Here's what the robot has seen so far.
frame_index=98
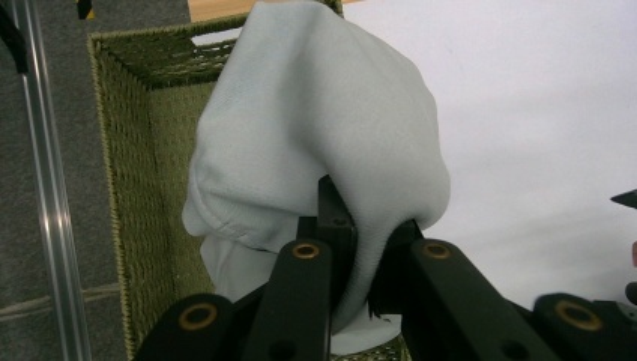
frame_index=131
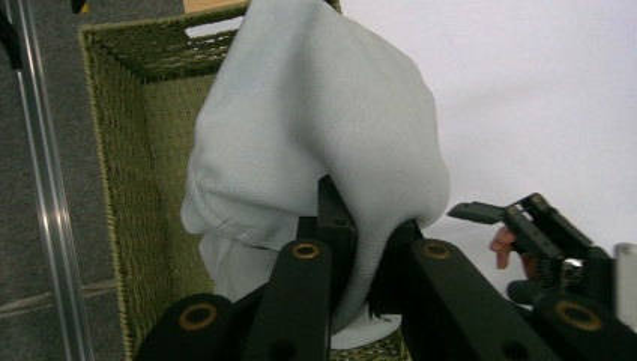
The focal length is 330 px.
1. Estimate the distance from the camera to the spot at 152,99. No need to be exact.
Estimated at 42 cm.
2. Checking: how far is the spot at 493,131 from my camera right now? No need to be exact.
Roughly 44 cm.
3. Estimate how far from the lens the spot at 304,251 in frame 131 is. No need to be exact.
7 cm from the camera.
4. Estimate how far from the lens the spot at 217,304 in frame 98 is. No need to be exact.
6 cm.
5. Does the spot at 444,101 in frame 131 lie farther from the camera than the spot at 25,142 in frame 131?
No
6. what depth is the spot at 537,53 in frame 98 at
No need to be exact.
That's 46 cm.
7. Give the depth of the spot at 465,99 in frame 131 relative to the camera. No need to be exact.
Roughly 44 cm.
